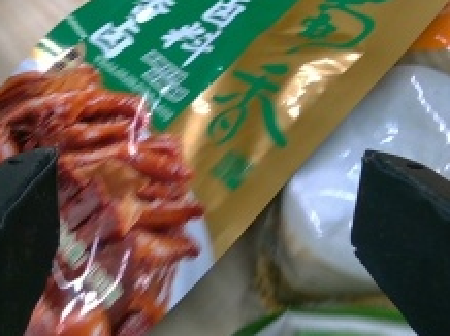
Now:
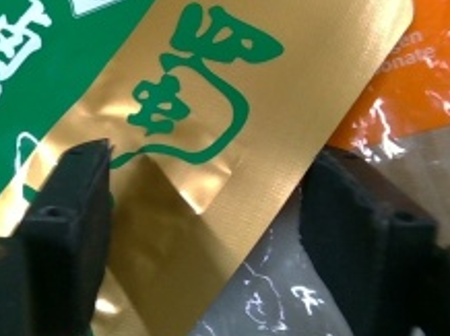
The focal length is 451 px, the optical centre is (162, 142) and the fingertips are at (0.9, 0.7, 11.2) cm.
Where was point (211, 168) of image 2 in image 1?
[351, 51]
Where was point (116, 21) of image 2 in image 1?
out of view
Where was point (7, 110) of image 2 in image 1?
[224, 40]
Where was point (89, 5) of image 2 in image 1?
out of view
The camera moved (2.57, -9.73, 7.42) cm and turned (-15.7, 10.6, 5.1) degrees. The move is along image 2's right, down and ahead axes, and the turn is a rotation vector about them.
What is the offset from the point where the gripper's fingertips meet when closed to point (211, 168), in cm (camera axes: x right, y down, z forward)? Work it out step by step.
Same point in image 1: (351, 51)
Lens distortion: small
With the camera's turn undone = (351, 51) rotated by (15.7, -10.6, -5.1) degrees = (258, -93)
Shift in y = -93 − 168 = -261 px
Pixels from centre = -93 − 142 = -235 px
Depth = (focal length × move down − pixels from centre × move ahead) / shift = (451 × (-9.73) − (-235) × 7.42) / (-261) = (-4388.23 − (-1743.7)) / (-261) = -2644.53 / (-261) = 10.1 cm
Right of the camera = (x − centre x) × depth / focal length = (211 − 162) × 10.1 / 451 = 1.1 cm
Down from the camera = (y − centre y) × depth / focal length = (168 − 142) × 10.1 / 451 = 0.6 cm
Offset = (right, down, depth) − fingertips = (1.1, 0.6, 10.1) − (0.9, 0.7, 11.2) = (0.2, -0.1, -1.1) cm
Between the fingers? yes
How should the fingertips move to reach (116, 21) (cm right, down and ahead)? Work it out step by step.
Same point in image 1: out of view, so can't triangulate
Depth by eye ≈ 11.9 cm
Right of the camera = (x − centre x) × depth / focal length = (116 − 162) × 11.9 / 451 = -1.2 cm
Down from the camera = (y − centre y) × depth / focal length = (21 − 142) × 11.9 / 451 = -3.2 cm
Offset = (right, down, depth) − fingertips = (-1.2, -3.2, 11.9) − (0.9, 0.7, 11.2) = (-2.1, -3.9, 0.7) cm
Between the fingers? no
